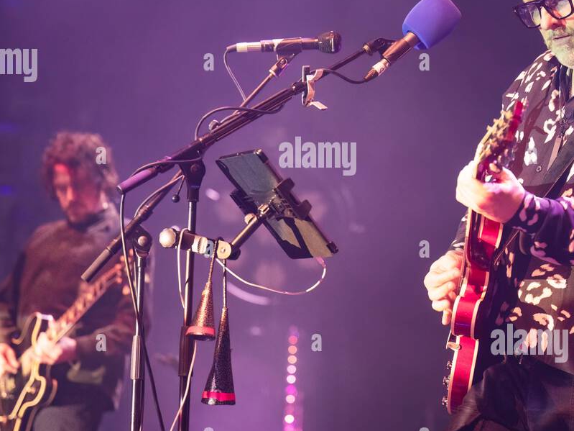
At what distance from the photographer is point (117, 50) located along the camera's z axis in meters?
5.37

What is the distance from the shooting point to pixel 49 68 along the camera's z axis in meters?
5.32

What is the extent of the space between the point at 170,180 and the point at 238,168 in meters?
0.32

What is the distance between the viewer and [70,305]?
15.3 ft

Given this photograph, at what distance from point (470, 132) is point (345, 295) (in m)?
1.18

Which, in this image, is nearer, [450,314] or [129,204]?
[450,314]

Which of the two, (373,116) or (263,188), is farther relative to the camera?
(373,116)

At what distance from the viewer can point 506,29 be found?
4.97 meters

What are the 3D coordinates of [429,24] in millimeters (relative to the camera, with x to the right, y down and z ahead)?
(420, -560, 2639)

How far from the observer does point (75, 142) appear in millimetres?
4958

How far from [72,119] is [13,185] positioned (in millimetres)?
559

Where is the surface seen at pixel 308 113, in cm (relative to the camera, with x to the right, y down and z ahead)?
(13, -60, 528)

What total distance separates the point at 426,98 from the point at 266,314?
1.58m

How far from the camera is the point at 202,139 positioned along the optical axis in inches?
98.0

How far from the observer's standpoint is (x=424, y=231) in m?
5.19

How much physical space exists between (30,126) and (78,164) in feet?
2.26

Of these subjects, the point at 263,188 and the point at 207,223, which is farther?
the point at 207,223

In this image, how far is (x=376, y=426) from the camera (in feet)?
17.0

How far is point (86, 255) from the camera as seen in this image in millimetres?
4725

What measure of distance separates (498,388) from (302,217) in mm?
659

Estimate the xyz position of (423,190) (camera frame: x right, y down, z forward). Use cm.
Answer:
(78, -14, 517)
